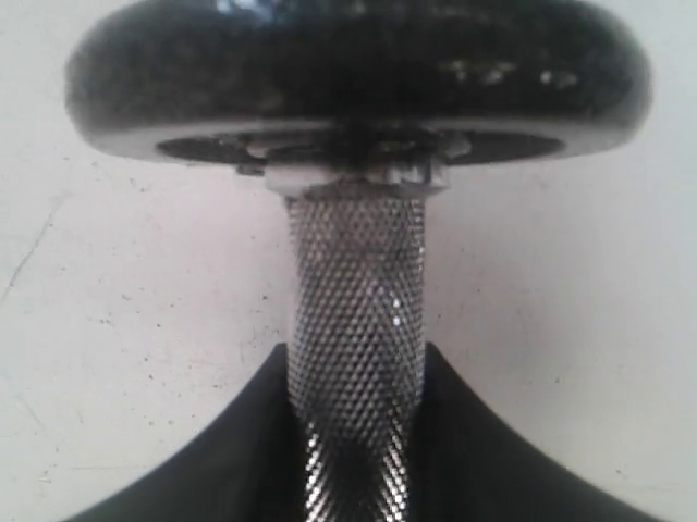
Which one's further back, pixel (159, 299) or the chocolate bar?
not visible
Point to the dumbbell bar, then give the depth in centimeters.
(354, 295), 8.4 cm
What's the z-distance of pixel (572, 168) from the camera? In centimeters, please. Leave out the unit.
14.9
